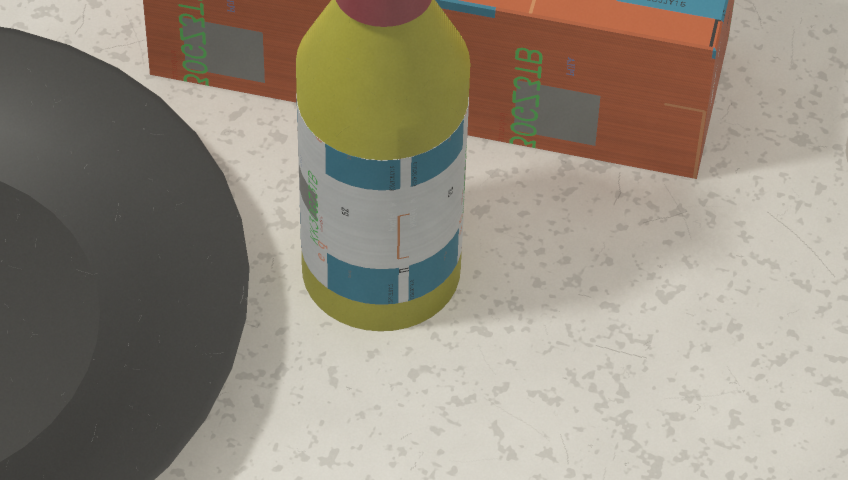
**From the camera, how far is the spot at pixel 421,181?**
The depth of the spot at pixel 421,181 is 0.836 m.

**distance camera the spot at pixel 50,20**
In camera coordinates, the spot at pixel 50,20 has a depth of 0.978 m.

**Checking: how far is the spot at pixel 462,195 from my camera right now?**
The depth at the spot at pixel 462,195 is 0.869 m.

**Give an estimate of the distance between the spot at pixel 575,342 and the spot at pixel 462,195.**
Going straight from the spot at pixel 575,342 to the spot at pixel 462,195 covers 0.066 m.

